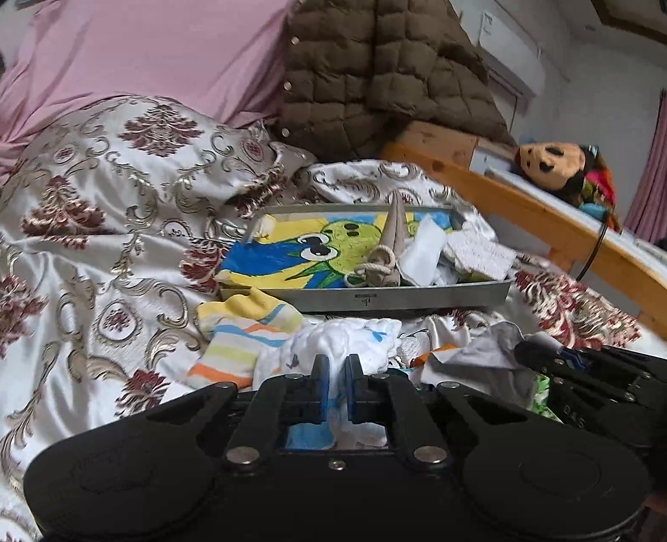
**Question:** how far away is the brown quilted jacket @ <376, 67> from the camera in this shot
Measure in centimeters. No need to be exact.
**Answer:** 65 cm

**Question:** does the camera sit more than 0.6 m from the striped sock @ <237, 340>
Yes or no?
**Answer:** no

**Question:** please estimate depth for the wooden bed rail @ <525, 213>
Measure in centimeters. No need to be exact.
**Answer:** 47 cm

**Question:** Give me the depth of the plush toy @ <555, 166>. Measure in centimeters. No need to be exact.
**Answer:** 52 cm

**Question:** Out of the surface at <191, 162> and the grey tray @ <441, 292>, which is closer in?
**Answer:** the grey tray @ <441, 292>

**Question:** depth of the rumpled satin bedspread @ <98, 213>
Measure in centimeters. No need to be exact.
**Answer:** 39 cm

